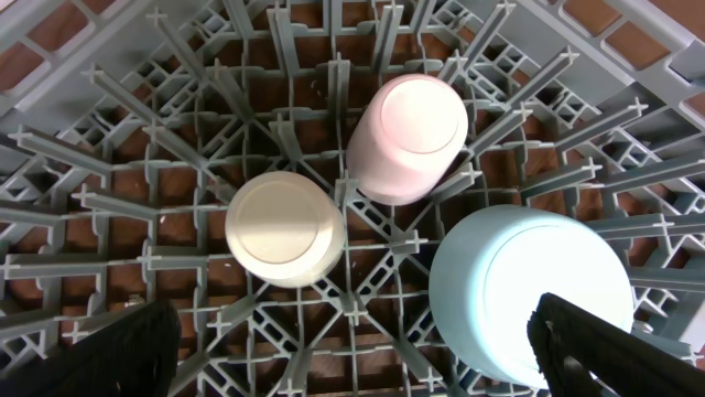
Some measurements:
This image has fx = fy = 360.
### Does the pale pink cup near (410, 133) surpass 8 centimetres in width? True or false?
false

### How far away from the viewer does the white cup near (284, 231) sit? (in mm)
approximately 188 millimetres

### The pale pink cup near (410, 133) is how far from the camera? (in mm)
approximately 201 millimetres

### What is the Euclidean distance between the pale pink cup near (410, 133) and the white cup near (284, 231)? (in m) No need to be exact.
approximately 0.09 metres

